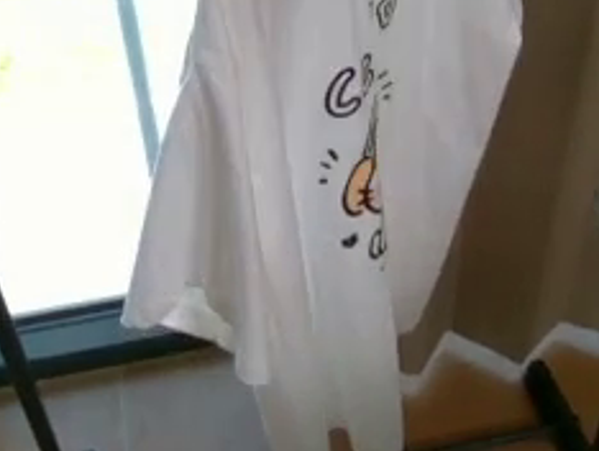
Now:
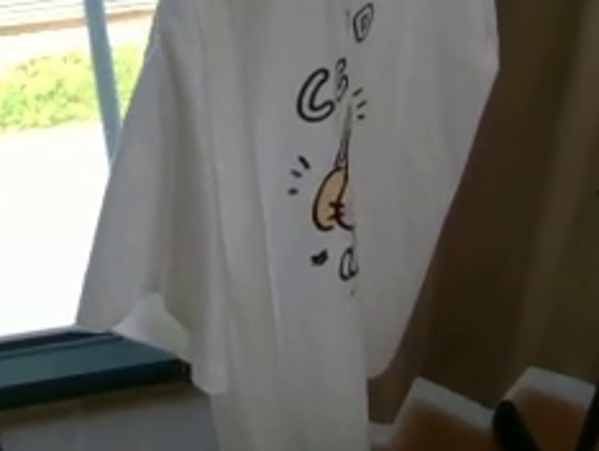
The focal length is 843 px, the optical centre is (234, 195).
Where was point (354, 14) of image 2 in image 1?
[377, 2]
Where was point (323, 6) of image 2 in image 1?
[347, 7]
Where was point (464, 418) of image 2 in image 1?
[494, 372]
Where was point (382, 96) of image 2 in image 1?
[407, 79]
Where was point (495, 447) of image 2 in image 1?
[526, 403]
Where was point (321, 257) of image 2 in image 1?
[351, 240]
